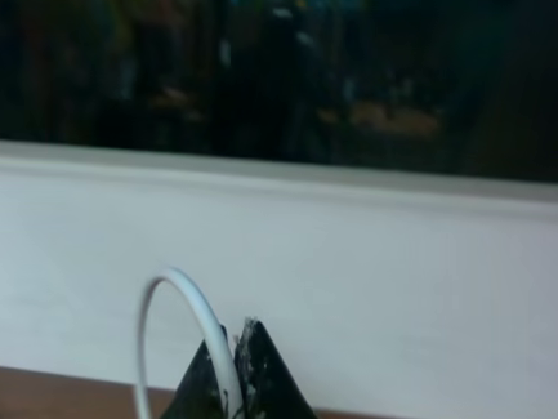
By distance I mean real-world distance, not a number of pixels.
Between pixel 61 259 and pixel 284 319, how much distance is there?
1.069 feet

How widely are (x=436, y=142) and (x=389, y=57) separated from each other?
13.4cm

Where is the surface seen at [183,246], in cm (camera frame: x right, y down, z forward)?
(-12.8, 5.0, 54.7)

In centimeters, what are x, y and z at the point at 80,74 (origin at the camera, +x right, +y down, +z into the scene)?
(-28.2, -19.3, 56.5)

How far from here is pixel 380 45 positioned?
0.56 meters

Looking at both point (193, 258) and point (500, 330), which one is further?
point (500, 330)

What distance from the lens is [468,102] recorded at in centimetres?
58.3

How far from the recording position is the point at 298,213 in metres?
0.53

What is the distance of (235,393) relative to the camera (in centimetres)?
6.9

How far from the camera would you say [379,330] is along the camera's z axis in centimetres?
60.1

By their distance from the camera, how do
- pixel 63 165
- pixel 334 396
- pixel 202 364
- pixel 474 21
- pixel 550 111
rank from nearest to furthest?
1. pixel 202 364
2. pixel 63 165
3. pixel 474 21
4. pixel 550 111
5. pixel 334 396

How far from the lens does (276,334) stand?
0.60m

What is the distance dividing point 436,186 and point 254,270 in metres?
0.25

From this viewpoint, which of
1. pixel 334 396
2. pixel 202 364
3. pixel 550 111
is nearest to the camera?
pixel 202 364

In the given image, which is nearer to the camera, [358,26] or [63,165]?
[63,165]

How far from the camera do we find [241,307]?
1.923ft

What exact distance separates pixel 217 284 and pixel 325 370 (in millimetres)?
214

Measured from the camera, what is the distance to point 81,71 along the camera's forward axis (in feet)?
1.85

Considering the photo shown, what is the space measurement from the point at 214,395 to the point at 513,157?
64.2cm

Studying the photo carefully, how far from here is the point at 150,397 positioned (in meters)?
0.63

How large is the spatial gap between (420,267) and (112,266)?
1.350 ft

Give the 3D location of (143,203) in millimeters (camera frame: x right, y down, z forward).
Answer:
(-174, -8, 522)

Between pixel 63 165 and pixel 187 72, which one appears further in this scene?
pixel 187 72
